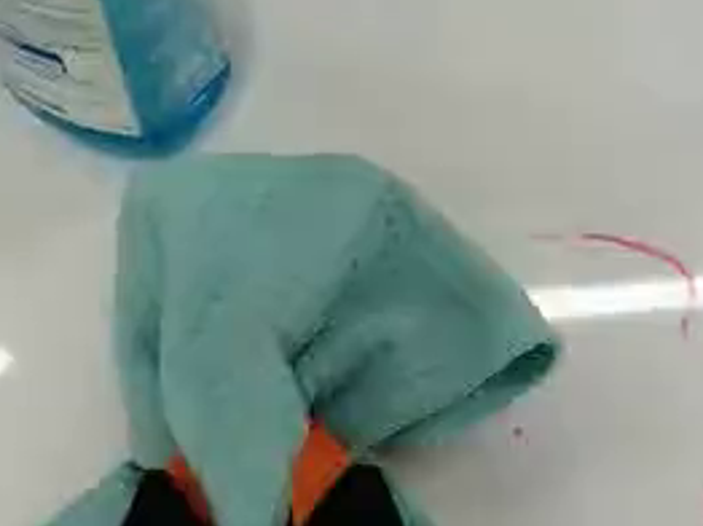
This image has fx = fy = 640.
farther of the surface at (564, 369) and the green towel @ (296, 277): surface at (564, 369)
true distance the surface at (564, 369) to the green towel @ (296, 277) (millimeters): 117
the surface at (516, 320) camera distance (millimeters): 169
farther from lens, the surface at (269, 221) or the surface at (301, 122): surface at (301, 122)
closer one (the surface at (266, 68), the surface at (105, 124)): surface at (105, 124)
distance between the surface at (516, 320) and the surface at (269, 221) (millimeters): 67
